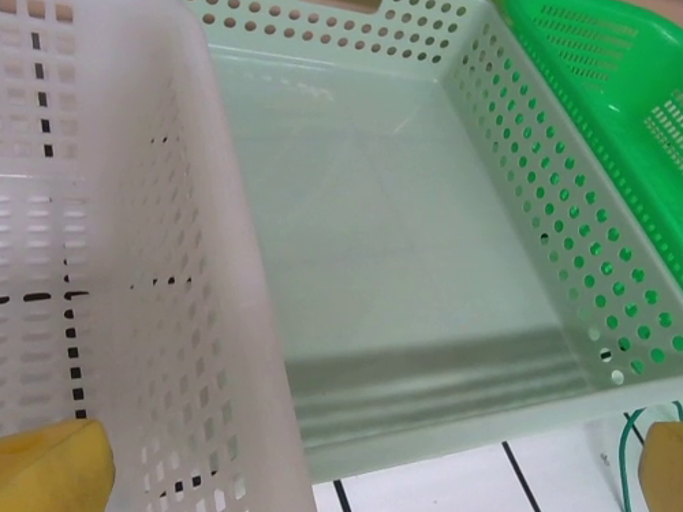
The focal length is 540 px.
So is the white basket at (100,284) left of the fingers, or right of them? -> Left, judging by the image.
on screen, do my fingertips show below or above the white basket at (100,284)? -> In the shot, the fingertips are below the white basket at (100,284).
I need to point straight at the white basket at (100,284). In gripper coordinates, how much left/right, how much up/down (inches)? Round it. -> It's 5 inches left and 2 inches down in the gripper's frame.
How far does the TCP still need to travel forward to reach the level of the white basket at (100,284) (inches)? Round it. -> 6 inches in the pointing direction.
